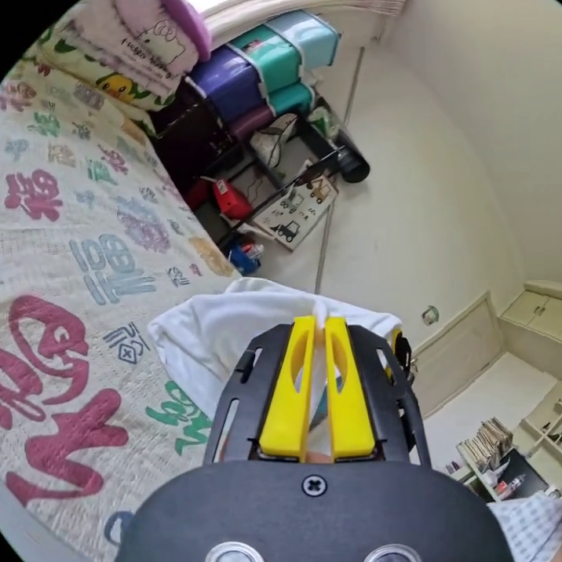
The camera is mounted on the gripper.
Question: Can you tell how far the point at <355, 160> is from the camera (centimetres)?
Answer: 165.3 centimetres

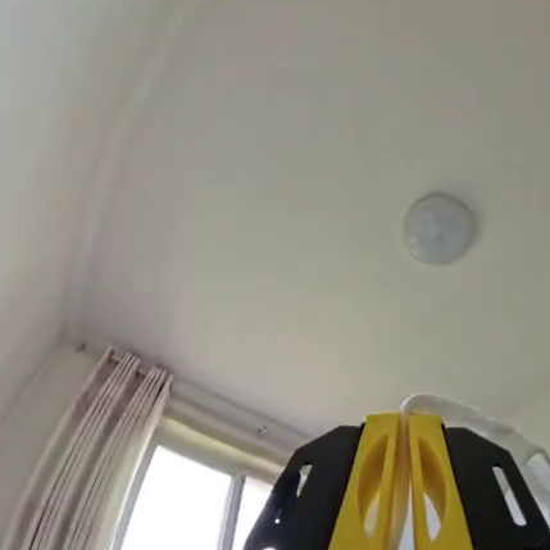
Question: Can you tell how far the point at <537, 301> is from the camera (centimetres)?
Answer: 218.2 centimetres

